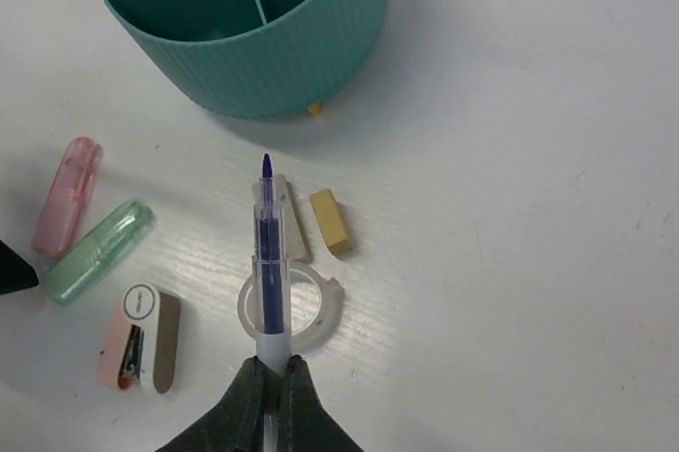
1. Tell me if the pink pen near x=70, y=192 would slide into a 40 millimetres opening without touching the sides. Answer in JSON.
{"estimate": true}
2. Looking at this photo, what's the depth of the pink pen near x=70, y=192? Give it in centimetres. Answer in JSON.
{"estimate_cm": 34.5}
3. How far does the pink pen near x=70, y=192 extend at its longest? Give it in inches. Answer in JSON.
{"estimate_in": 3.3}
